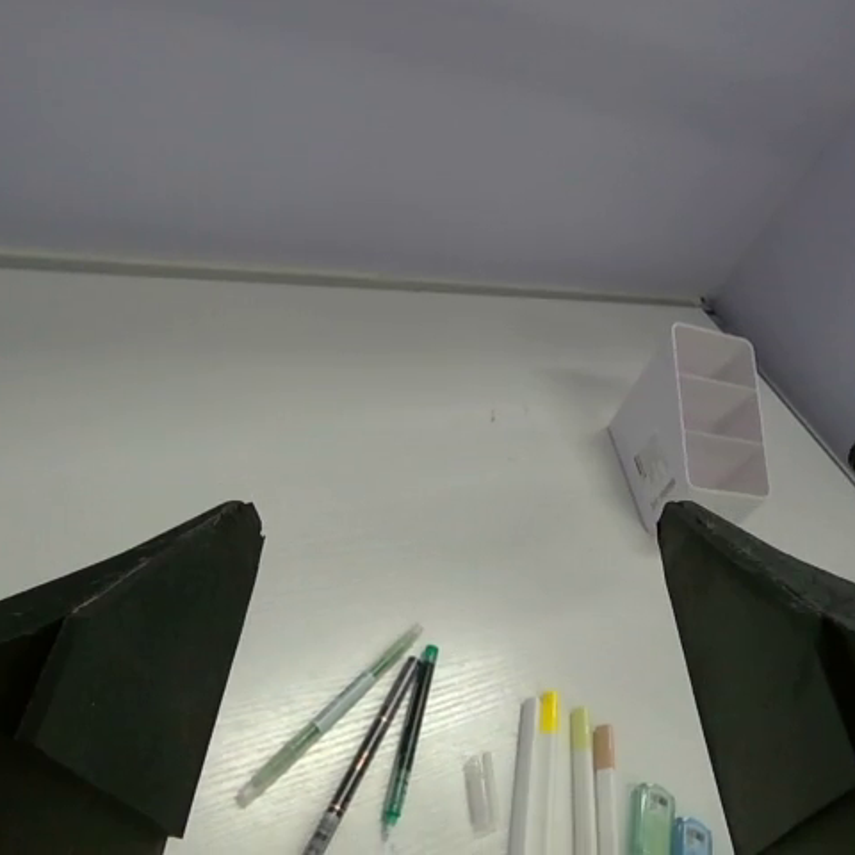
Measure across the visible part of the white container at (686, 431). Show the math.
Actual span ≈ 14.2 cm
Opposite edges: (610, 434), (758, 418)
Span in the image = √((758 - 610)² + (434 - 418)²) = 149 px
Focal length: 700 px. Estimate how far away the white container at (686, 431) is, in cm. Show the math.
Distance = focal length × actual span / span in the image = 700 × 14.2 / 149 = 66.7 cm
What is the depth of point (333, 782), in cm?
39.2
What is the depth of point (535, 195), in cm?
78.7
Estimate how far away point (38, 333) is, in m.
0.526
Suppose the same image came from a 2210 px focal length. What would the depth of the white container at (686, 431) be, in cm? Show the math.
Distance = focal length × actual span / span in the image = 2210 × 14.2 / 149 = 210.6 cm
